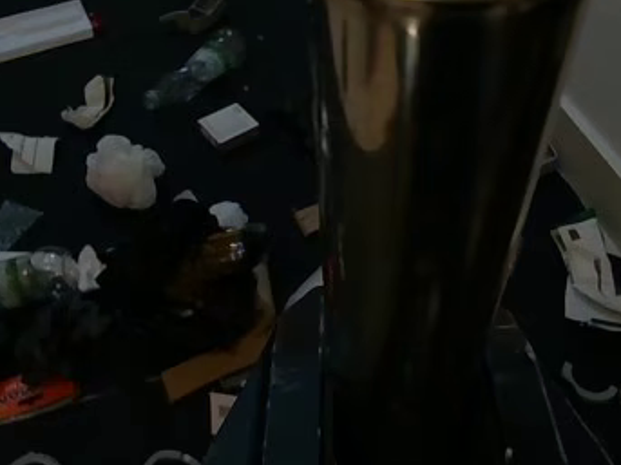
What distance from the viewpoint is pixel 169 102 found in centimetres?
110.6

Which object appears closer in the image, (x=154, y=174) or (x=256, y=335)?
(x=256, y=335)

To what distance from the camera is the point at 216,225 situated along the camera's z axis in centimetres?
82.9

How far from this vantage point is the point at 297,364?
7.8 centimetres

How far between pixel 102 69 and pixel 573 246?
774 millimetres

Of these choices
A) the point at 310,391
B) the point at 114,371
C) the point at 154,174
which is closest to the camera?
the point at 310,391

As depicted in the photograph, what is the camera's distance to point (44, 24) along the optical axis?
4.132ft

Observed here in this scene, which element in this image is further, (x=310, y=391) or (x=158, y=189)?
(x=158, y=189)

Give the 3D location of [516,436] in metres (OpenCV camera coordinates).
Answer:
(0.020, 0.020, 0.070)

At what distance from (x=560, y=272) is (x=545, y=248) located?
0.040m

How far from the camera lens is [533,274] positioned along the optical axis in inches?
35.28

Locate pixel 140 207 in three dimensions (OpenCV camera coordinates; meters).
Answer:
(-0.223, -0.034, 0.970)

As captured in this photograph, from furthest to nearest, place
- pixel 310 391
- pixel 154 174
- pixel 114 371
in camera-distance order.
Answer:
pixel 154 174, pixel 114 371, pixel 310 391

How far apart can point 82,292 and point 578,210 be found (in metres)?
0.636

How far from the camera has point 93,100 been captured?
1113 millimetres

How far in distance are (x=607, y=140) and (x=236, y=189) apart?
491 mm

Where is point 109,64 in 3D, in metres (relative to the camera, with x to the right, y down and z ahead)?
(-0.325, -0.273, 1.191)

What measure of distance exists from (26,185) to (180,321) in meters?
0.353

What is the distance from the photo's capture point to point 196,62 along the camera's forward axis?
1137mm

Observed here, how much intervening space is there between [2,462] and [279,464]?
0.802 m

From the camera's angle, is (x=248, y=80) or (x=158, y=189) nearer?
(x=158, y=189)

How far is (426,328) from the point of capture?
6.7 cm

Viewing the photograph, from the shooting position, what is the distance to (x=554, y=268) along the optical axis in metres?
0.898
